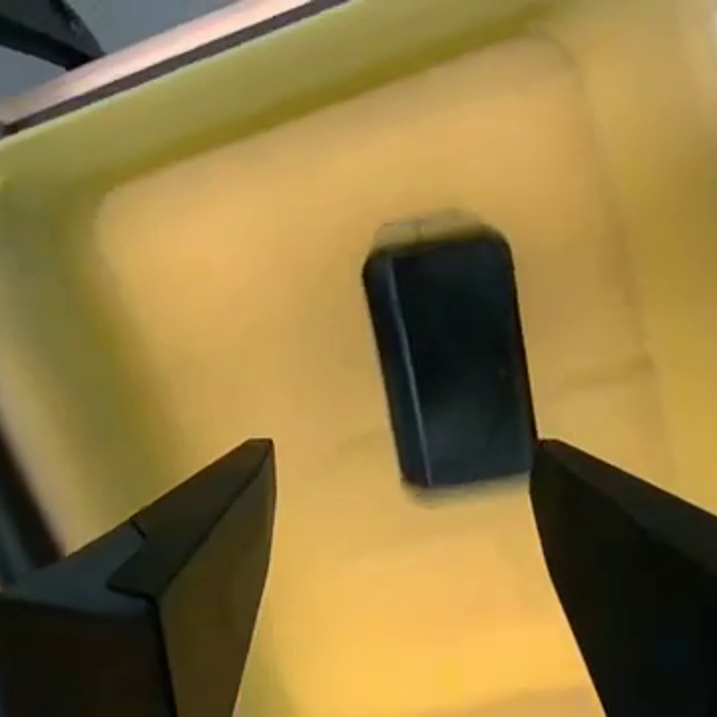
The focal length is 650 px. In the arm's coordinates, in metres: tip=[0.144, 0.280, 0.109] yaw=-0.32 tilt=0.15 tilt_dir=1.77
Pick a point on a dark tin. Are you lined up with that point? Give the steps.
Dark tin: at (451, 357)
Spot straight below the gripper: (399, 417)
Gap right in the image ~ 0.010 m
Gap up in the image ~ 0.014 m
Image right, in the arm's axes = (cos(yaw), sin(yaw)) = (cos(-0.32), sin(-0.32)) = (0.949, -0.315)
Image up, in the arm's axes = (-sin(yaw), cos(yaw)) = (0.315, 0.949)
Move = gap right * image right + gap up * image up = 0.010 * (0.949, -0.315) + 0.014 * (0.315, 0.949) = (0.014, 0.010) m
Goal = tip + move = (0.144, 0.280) + (0.014, 0.010) = (0.158, 0.290) m
Distance to move = sqrt(0.014**2 + 0.010**2) = 0.017 m
Lined up (within 0.02 m)? 0.017 < 0.02, so yes
